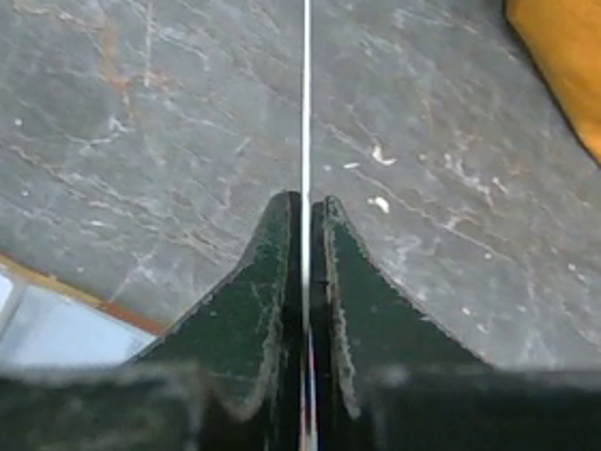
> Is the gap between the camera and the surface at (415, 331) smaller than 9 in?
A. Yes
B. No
A
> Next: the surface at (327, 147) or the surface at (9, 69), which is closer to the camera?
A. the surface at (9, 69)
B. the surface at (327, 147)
A
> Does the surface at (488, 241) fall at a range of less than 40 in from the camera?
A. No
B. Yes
B
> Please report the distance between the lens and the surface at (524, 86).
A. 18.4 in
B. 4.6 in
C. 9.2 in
A
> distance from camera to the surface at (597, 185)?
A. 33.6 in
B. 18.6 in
B
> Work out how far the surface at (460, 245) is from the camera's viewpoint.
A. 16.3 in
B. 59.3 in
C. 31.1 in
A
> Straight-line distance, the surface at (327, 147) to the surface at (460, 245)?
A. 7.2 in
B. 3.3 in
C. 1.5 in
B
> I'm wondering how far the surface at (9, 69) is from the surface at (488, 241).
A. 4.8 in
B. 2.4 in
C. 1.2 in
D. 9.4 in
D
